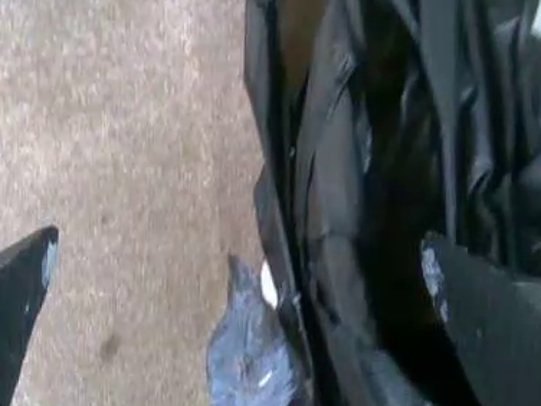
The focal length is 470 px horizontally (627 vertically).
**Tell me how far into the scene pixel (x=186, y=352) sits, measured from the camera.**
38.9 centimeters.

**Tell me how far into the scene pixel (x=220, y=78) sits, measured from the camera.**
47.2 centimeters.

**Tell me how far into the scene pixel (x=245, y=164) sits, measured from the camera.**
45.2 centimeters.

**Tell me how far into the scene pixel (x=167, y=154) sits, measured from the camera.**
43.8 centimeters.

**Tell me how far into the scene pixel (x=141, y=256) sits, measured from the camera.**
40.6 centimeters.

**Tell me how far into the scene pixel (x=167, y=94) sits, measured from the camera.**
45.5 centimeters.

